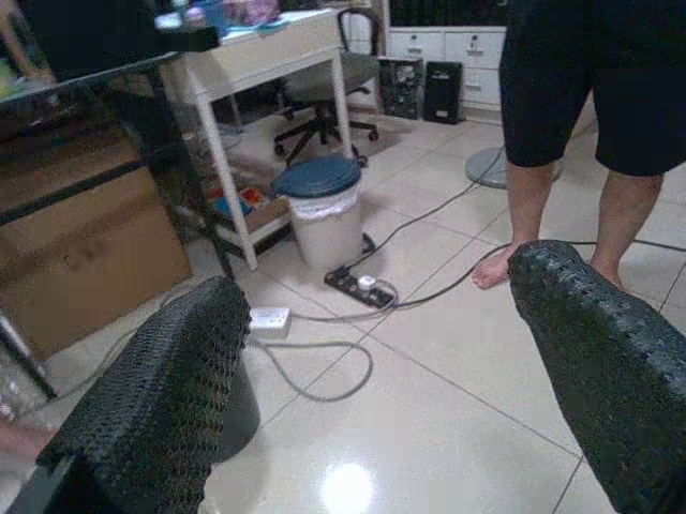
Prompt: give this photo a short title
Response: cluttered room with tiled floor

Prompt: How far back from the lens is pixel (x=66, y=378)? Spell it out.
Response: one hundred nineteen centimetres

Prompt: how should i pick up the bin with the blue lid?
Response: hold it by the sides, keeping it upright

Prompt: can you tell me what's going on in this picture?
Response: two dark textured gripper fingers reach out over a shiny tiled floor with cables, power strips and a lidded bin, while a barefoot person in dark shorts stands on the right.

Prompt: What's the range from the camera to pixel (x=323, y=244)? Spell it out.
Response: one hundred thirty-five centimetres

